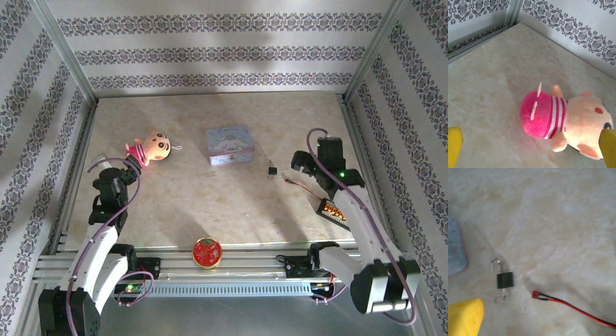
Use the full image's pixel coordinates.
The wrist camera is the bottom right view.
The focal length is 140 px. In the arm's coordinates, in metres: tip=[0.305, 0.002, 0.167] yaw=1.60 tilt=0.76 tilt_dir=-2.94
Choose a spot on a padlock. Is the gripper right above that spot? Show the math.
Padlock: at (505, 280)
Where the gripper would land: (566, 299)
Gap right in the image: about -0.111 m
Gap up in the image: about 0.034 m
Image right, in the arm's axes = (cos(yaw), sin(yaw)) = (cos(1.60), sin(1.60)) = (-0.029, 1.000)
Image up, in the arm's axes = (-sin(yaw), cos(yaw)) = (-1.000, -0.029)
Move = gap right * image right + gap up * image up = -0.111 * (-0.029, 1.000) + 0.034 * (-1.000, -0.029) = (-0.031, -0.112) m
Goal = tip + move = (0.305, 0.002) + (-0.031, -0.112) = (0.274, -0.110) m
Length of the move = sqrt((-0.031)^2 + (-0.112)^2) = 0.116 m
Lined up (within 0.02 m)? 0.116 >= 0.02, so no
